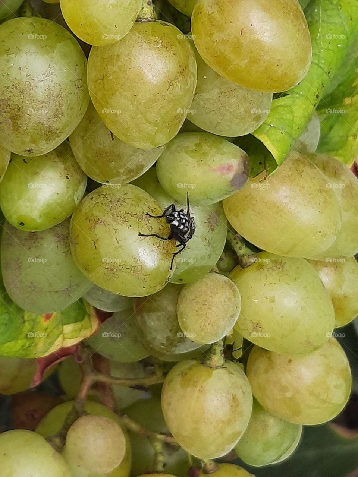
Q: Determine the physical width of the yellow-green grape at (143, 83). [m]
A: 0.020 m
